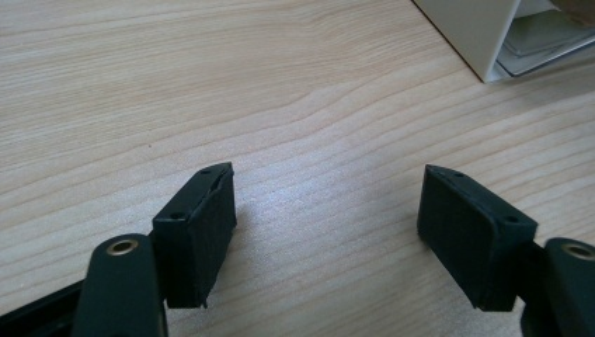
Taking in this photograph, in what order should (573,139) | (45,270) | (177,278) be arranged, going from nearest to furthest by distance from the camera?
1. (177,278)
2. (45,270)
3. (573,139)

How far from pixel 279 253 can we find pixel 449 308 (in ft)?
0.185

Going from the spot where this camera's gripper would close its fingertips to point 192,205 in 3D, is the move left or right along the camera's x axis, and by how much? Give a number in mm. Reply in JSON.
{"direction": "left", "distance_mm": 33}

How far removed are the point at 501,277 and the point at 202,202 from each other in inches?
2.68

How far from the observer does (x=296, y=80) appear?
0.465ft

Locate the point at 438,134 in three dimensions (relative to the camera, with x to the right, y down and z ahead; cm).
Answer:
(5.9, -1.5, 12.7)

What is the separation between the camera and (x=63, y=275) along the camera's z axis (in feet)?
0.323

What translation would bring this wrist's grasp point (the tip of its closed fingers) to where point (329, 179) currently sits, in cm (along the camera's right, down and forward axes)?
(0.2, -0.4, 0.3)

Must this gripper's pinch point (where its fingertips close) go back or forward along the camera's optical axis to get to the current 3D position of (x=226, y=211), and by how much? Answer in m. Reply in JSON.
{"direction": "back", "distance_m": 0.028}

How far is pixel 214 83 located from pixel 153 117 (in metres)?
0.031

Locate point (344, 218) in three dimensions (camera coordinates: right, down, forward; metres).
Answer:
(0.017, 0.018, 0.109)

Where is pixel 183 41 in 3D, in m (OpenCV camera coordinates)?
(-0.058, -0.065, 0.154)

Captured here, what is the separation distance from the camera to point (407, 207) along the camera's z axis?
0.366ft

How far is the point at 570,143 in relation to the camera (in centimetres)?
12.5

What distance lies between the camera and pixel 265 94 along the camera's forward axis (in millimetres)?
137

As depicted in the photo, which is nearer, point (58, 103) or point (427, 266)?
point (427, 266)

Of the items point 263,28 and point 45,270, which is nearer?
point 45,270

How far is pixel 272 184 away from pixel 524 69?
0.408ft

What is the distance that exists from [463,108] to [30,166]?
7.12 inches

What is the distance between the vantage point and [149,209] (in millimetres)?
110

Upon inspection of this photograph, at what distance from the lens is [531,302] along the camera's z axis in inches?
2.39

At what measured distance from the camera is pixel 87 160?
120mm

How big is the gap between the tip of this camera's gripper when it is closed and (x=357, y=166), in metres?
0.017

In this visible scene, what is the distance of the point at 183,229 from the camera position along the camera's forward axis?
6.4cm

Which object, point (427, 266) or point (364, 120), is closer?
point (427, 266)

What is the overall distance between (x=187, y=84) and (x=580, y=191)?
0.166 metres

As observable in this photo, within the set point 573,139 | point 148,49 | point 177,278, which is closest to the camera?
point 177,278
